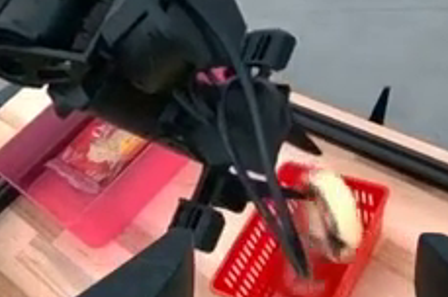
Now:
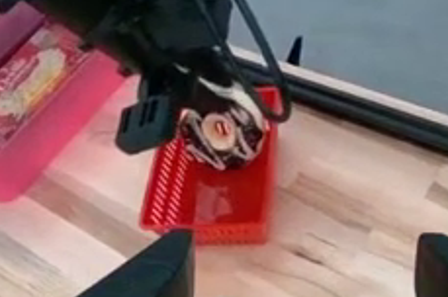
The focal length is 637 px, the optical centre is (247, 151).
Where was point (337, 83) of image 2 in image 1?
[427, 147]
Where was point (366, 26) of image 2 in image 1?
out of view
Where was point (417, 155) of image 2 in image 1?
out of view
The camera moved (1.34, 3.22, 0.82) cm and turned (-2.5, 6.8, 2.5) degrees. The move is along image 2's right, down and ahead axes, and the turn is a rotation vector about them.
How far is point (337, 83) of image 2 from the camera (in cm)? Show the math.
In image 1: (427, 147)
Lens distortion: small
With the camera's turn undone = (427, 147) rotated by (2.5, -6.8, -2.5) degrees = (347, 114)
Disparity in y = 114 - 83 = 31 px
Pixels from centre = 114 - 151 = -37 px
Depth = (focal length * move down - pixels from centre * move ahead) / disparity = (637 * 3.22 - (-37) * 0.82) / 31 = (2051.14 - (-30.34)) / 31 = 2081.48 / 31 = 67.1 cm
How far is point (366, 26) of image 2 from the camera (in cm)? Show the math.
In image 1: out of view, so can't triangulate
Estimated depth ≈ 194.1 cm
